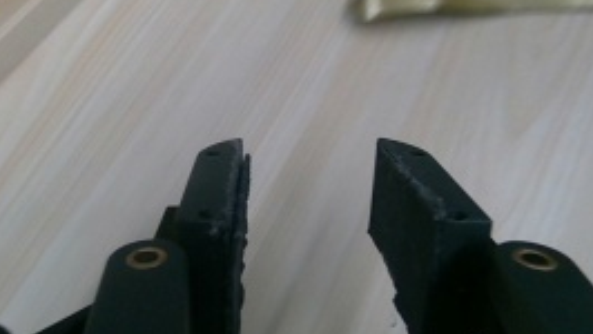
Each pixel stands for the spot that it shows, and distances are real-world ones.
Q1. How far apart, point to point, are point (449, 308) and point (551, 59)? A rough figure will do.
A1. The distance is about 15 centimetres.

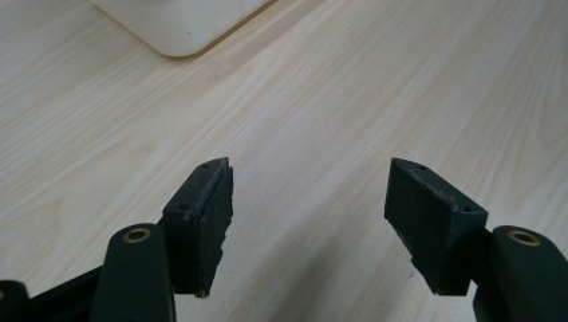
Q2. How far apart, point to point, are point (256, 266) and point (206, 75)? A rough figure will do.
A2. The distance is about 13 centimetres.

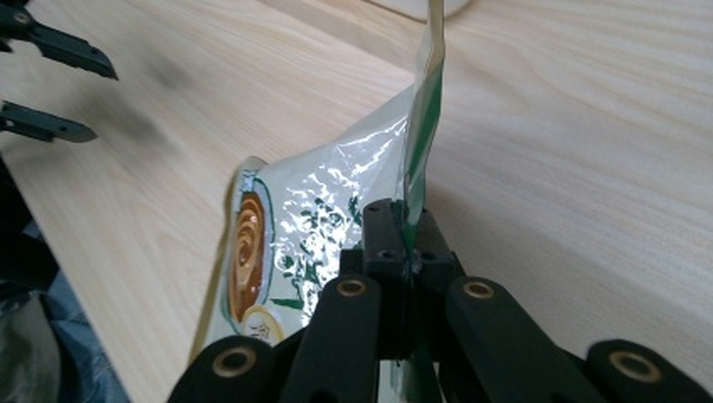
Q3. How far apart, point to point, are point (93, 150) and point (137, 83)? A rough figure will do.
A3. The distance is about 7 centimetres.

